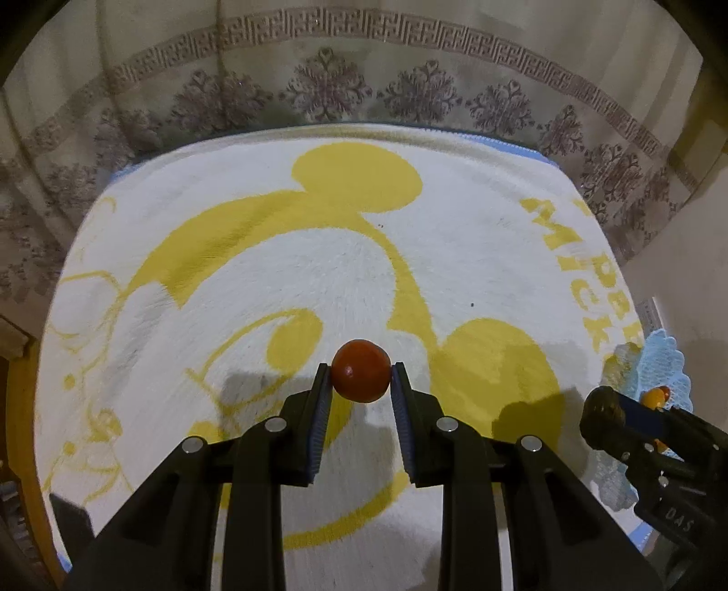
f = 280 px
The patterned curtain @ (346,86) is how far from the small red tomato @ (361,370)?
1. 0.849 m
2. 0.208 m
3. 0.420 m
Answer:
3
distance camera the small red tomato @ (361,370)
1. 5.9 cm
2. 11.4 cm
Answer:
2
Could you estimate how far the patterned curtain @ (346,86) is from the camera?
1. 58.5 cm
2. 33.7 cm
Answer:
2
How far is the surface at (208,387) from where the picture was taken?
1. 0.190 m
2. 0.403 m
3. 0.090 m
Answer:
1
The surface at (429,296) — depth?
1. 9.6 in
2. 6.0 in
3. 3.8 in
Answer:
1
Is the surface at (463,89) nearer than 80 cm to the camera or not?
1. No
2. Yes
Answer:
2
